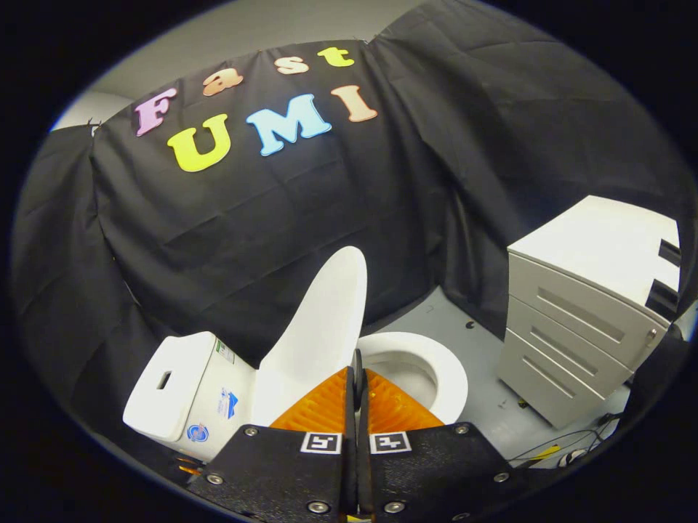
> Which is nearest the camera out of the tank at (179, 388) and the spot at (446, 318)? Use a full sentence.
Of the two, the tank at (179, 388) and the spot at (446, 318), the one nearest the camera is the tank at (179, 388).
> Which is nearest the camera out of the spot at (537, 189) and the spot at (400, 201)? Use a full sentence.
Of the two, the spot at (537, 189) and the spot at (400, 201), the one nearest the camera is the spot at (537, 189).
> Which is nearest the camera out of the spot at (230, 335) and the spot at (509, 159)? Use a full sentence.
Of the two, the spot at (230, 335) and the spot at (509, 159), the one nearest the camera is the spot at (509, 159).
> distance the spot at (313, 251) and the tank at (179, 388)
Give it in mm. Use a full sentence.
The spot at (313, 251) and the tank at (179, 388) sit about 922mm from each other.
> Depth estimate for the spot at (280, 251), please. Give it in mm. Use a full sentence.
The spot at (280, 251) appears at a camera distance of 1100mm.
> What is the depth value of the spot at (313, 251), in mm? Use a full sentence.
In this image, the depth of the spot at (313, 251) is roughly 1145mm.
